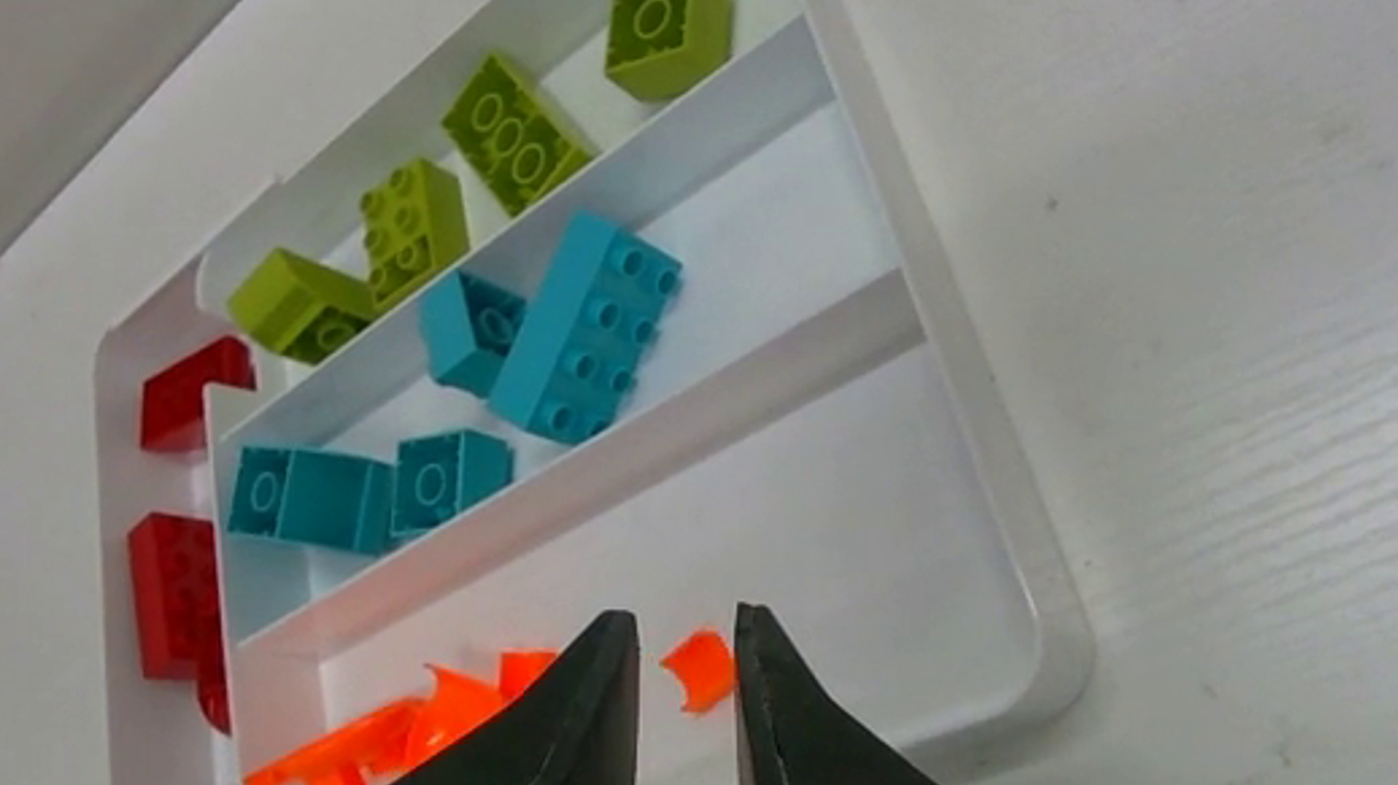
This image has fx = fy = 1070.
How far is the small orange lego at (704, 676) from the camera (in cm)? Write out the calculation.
True size ~ 1.8 cm
Endpoints: (688, 641), (717, 702)
Size in the image = sqrt((717 - 688)**2 + (702 - 641)**2) = 68 px
Depth = focal length * true size / size in the image = 1070 * 1.8 / 68 = 28.3 cm
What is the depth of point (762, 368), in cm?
27.1
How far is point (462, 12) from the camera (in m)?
0.41
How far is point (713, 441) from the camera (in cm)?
29.9
